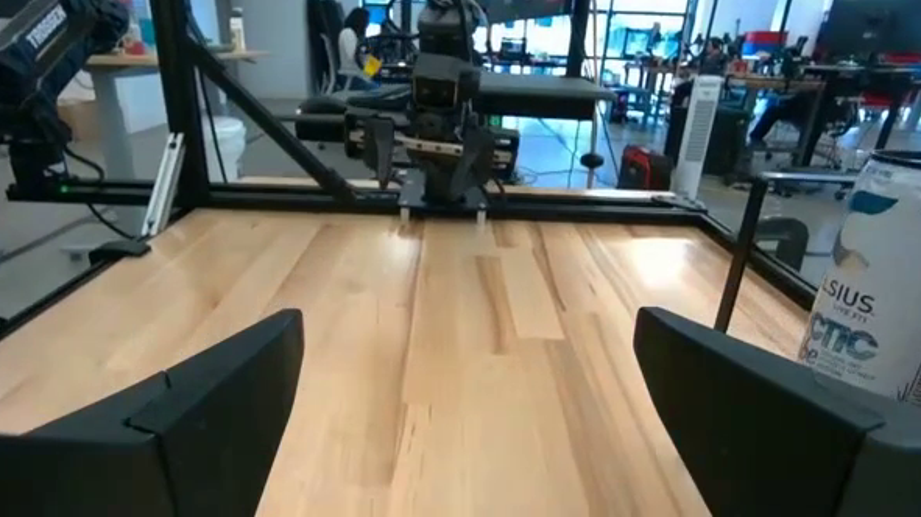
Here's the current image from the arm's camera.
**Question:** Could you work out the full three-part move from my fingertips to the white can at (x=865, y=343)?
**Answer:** right: 16.8 centimetres / down: 5.6 centimetres / forward: 8.0 centimetres

